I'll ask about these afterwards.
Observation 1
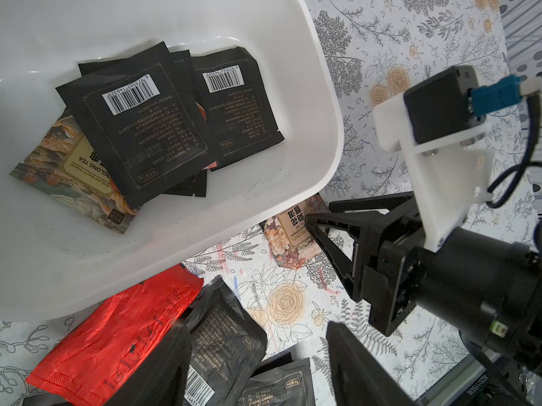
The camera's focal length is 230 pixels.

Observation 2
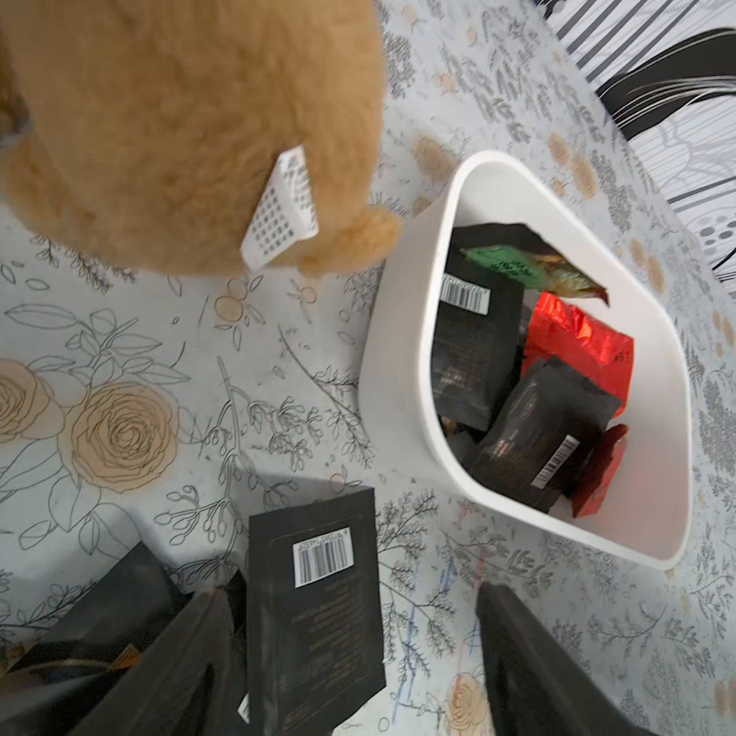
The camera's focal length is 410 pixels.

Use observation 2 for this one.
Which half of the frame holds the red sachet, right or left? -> Right
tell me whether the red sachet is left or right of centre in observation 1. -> Left
